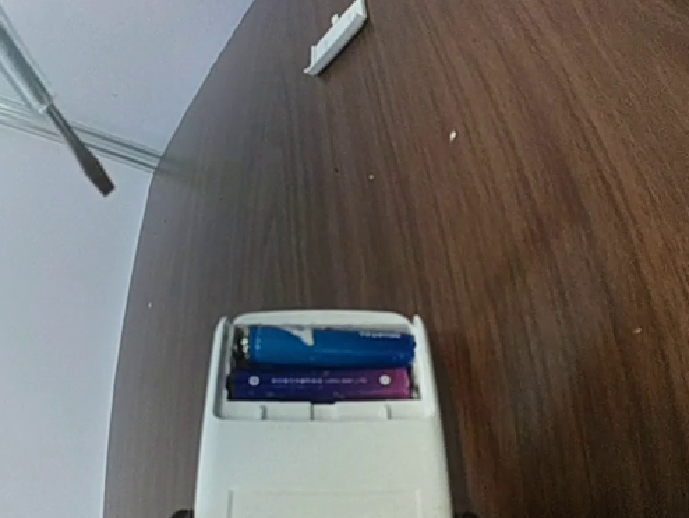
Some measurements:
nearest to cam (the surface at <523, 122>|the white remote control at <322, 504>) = white remote control at <322, 504>
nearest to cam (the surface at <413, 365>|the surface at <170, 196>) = surface at <413, 365>
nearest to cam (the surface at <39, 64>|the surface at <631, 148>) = surface at <631, 148>
